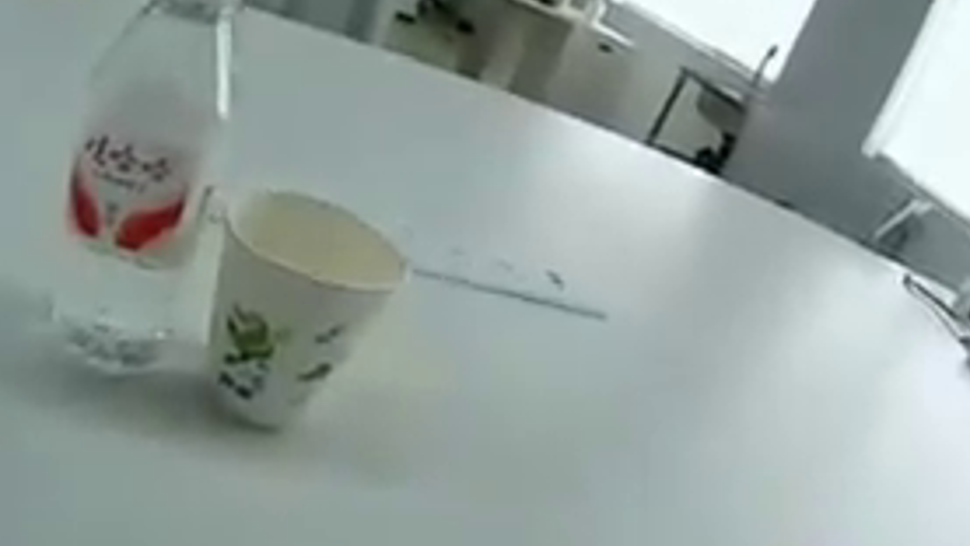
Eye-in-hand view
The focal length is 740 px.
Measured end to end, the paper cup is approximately 9.2 cm.
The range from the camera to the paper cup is 26.9 cm.
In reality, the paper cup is 5.9 cm wide.
